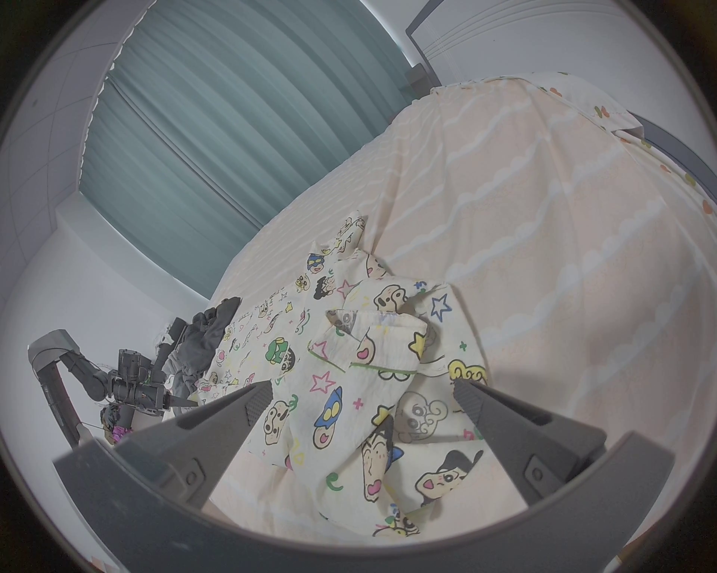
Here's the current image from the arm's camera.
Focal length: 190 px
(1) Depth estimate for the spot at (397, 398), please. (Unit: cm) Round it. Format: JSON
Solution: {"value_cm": 14}
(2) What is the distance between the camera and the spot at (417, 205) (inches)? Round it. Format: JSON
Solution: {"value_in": 11}
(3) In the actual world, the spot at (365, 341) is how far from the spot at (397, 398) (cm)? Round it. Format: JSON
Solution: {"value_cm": 6}
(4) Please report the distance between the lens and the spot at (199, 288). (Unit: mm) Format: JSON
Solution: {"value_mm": 2183}
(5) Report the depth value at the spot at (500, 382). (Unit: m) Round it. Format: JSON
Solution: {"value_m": 0.11}
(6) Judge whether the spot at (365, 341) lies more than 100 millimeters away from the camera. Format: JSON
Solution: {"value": true}
